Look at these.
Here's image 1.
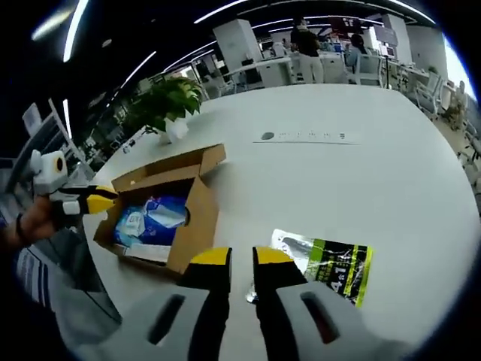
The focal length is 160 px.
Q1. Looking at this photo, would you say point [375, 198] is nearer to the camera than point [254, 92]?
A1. Yep.

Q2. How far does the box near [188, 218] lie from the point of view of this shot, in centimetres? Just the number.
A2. 20.9

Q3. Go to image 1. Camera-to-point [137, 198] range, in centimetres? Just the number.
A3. 32.8

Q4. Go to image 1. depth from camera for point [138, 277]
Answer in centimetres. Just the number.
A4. 23.2

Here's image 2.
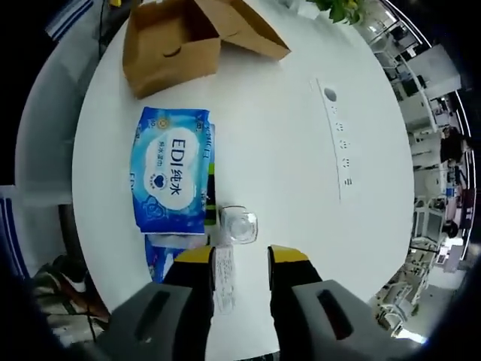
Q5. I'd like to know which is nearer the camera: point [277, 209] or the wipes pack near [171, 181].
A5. wipes pack near [171, 181]

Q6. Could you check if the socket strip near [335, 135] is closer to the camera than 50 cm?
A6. Yep.

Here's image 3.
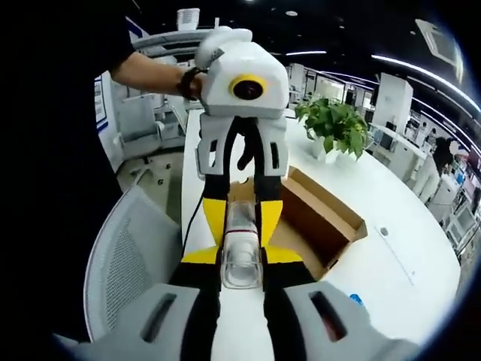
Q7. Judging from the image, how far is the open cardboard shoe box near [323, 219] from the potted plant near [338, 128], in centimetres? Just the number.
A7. 42.5

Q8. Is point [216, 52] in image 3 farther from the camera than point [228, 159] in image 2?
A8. Nope.

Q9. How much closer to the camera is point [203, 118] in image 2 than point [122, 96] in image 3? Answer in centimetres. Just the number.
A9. 148.3

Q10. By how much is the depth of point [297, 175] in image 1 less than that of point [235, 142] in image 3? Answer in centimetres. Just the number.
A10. 49.8

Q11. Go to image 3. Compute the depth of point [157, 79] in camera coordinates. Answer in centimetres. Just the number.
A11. 21.2

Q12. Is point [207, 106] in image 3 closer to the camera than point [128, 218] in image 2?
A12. Yep.

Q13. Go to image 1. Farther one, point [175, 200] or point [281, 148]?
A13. point [281, 148]

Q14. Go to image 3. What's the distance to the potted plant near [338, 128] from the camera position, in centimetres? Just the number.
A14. 53.1

